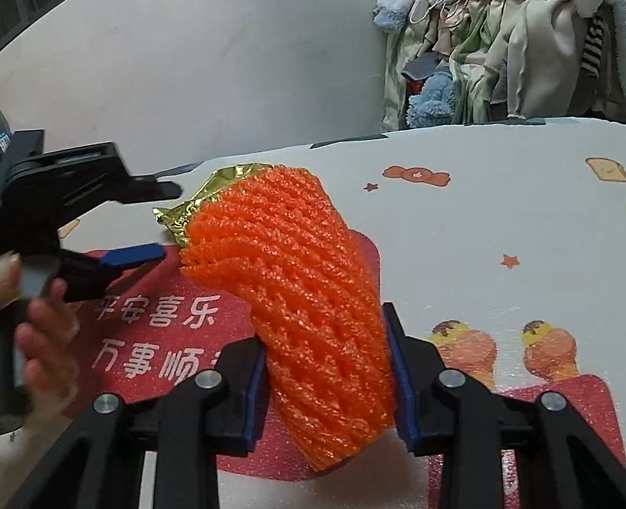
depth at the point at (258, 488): 13.3 cm
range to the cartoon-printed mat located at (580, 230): 18.8 cm
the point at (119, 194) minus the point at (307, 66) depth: -72.1 cm
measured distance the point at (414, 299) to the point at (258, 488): 13.3 cm
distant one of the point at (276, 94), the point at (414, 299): the point at (276, 94)
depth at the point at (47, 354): 15.2 cm
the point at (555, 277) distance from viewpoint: 17.1 cm
